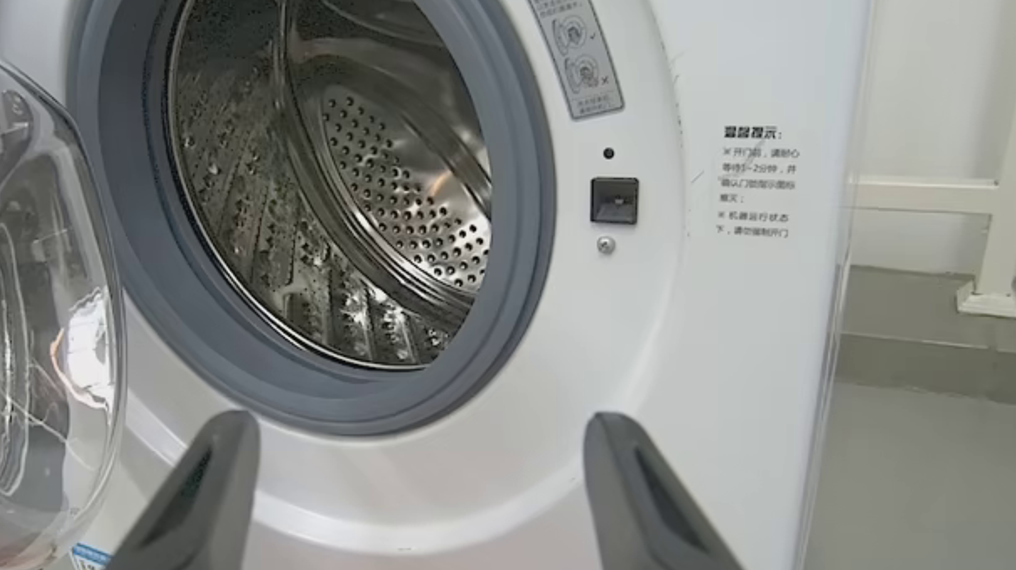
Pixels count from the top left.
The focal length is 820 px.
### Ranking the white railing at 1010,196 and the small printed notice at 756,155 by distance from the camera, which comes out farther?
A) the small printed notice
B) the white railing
B

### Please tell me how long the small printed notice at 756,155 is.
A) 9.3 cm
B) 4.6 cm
B

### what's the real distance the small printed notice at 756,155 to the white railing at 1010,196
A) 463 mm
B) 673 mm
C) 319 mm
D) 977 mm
D

